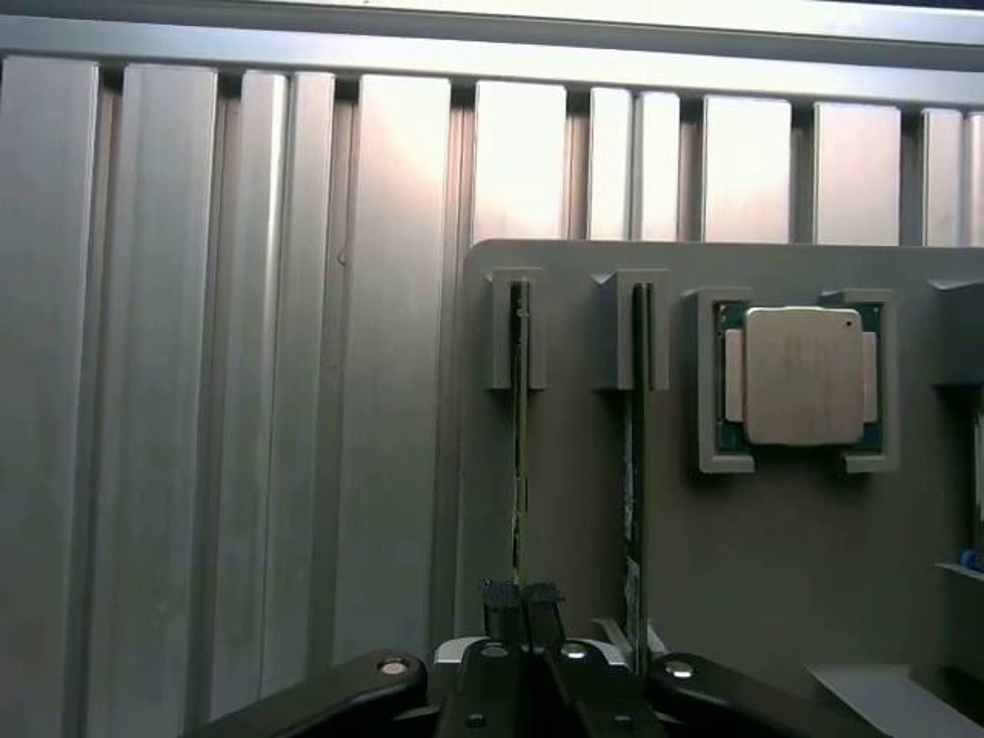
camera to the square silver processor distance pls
0.186 m
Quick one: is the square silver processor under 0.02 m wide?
no
